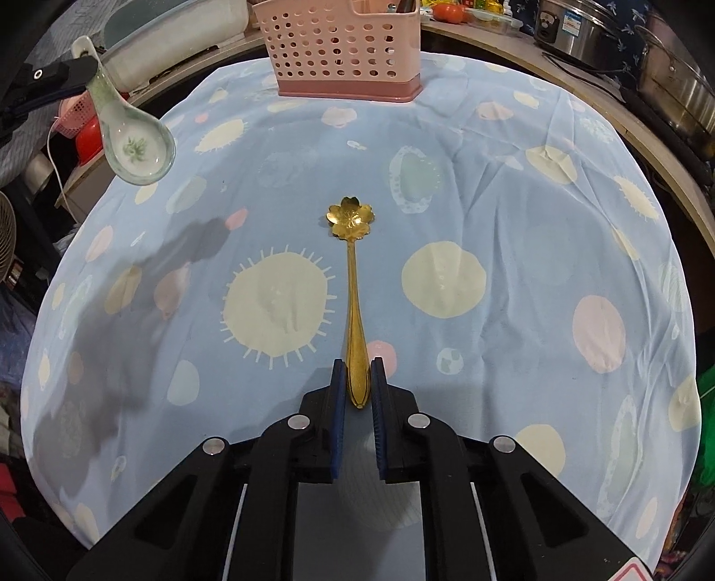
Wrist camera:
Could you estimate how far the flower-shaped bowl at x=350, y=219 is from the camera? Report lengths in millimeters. The camera is 162 millimeters from the flower-shaped bowl at x=350, y=219.
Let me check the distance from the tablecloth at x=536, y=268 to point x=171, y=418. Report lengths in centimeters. roughly 22.9 centimeters
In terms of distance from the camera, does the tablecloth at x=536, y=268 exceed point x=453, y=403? yes
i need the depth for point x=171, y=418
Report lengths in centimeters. It's roughly 11.9 centimeters from the lens.
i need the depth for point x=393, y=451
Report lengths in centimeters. It's roughly 7.1 centimeters from the lens.
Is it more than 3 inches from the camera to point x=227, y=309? yes
